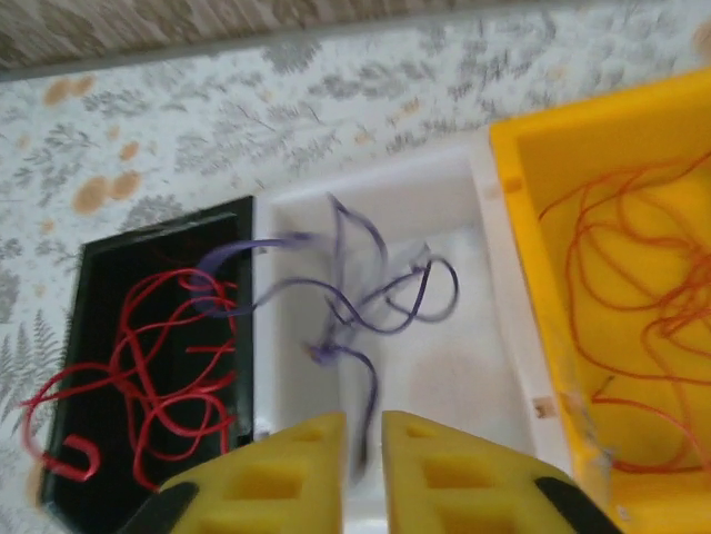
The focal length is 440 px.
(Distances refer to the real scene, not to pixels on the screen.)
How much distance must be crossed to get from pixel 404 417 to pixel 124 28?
0.547 meters

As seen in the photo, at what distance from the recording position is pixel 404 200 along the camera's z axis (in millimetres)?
233

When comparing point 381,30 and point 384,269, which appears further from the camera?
point 381,30

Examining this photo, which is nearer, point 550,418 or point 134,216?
point 550,418

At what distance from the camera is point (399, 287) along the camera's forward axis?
0.267 meters

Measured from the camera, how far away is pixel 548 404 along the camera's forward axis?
15.1cm

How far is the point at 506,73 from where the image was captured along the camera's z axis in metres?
0.298

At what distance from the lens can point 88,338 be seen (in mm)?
244

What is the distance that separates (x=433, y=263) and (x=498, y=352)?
65 millimetres

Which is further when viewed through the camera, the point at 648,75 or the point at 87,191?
the point at 87,191

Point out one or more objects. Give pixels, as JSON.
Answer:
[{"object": "loose red cables", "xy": [138, 357]}, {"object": "yellow bin", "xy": [533, 200]}]

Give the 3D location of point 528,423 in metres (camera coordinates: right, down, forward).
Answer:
(0.061, 0.056, 0.154)

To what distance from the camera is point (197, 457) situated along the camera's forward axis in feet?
0.876

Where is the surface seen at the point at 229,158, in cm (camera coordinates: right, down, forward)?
(-10.7, -8.9, 35.8)

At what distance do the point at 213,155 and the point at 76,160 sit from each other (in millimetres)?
172

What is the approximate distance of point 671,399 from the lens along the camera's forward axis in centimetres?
20.1

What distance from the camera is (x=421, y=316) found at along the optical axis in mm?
256

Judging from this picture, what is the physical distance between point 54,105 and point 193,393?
424 millimetres
